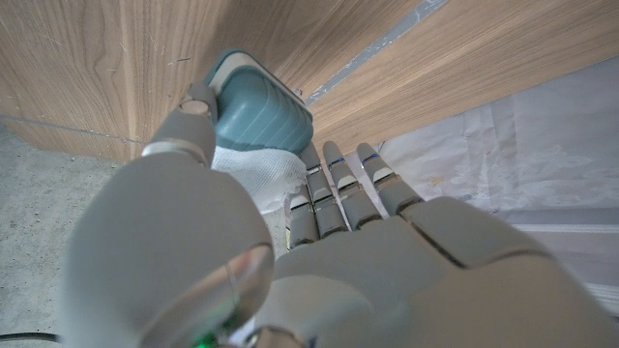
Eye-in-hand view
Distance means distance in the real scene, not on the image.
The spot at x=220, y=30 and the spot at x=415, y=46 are 237 millimeters apart.
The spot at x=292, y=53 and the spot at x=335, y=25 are 63 millimeters apart.
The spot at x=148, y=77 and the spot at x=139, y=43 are 68 millimeters apart.
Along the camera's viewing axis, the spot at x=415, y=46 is 270 millimeters out.
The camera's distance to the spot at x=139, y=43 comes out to 266 millimeters.
